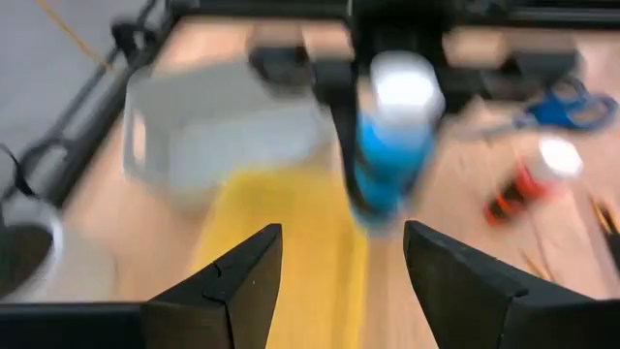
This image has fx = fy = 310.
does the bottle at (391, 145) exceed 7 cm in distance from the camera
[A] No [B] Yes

[B] Yes

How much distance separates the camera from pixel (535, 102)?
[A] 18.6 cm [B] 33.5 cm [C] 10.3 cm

[A] 18.6 cm

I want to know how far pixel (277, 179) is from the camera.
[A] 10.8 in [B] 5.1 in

[A] 10.8 in

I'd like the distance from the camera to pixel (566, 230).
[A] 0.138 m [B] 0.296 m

[B] 0.296 m

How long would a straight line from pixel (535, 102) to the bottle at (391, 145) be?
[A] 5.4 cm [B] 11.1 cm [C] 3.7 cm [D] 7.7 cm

[B] 11.1 cm

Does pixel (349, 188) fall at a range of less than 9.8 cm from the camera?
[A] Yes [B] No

[B] No

